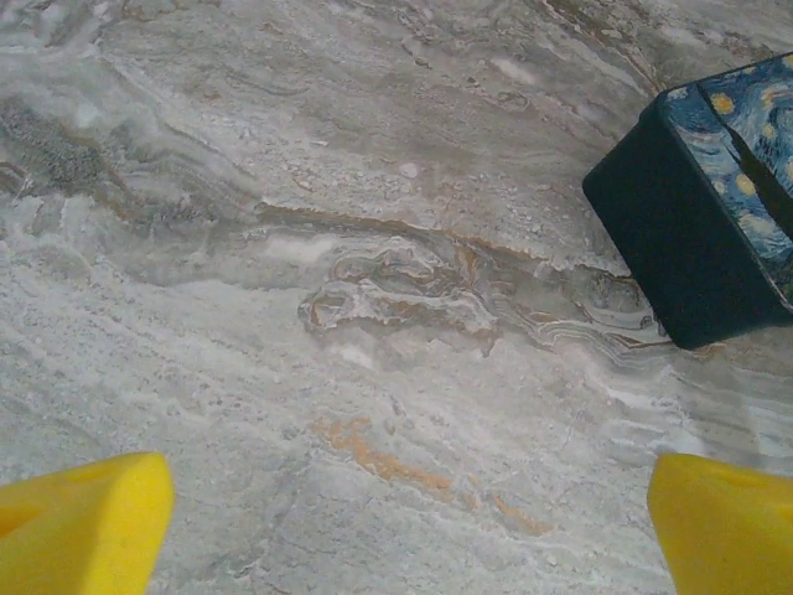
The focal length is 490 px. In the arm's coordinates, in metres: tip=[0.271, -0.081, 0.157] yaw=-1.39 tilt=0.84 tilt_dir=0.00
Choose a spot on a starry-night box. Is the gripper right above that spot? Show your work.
Starry-night box: pixel (689, 197)
Spot straight below the gripper: (348, 486)
Offset right in the image: about 0.157 m
Offset up in the image: about 0.133 m
Image right, in the arm's axes = (cos(yaw), sin(yaw)) = (cos(-1.39), sin(-1.39)) = (0.180, -0.984)
Image up, in the arm's axes = (-sin(yaw), cos(yaw)) = (0.984, 0.180)
Move = offset right * image right + offset up * image up = 0.157 * (0.180, -0.984) + 0.133 * (0.984, 0.180) = (0.159, -0.131) m
Target = tip + move = (0.271, -0.081) + (0.159, -0.131) = (0.430, -0.212) m
Length of the move = sqrt(0.159^2 + (-0.131)^2) = 0.206 m
Lined up (within 0.02 m)? 0.206 >= 0.02, so no
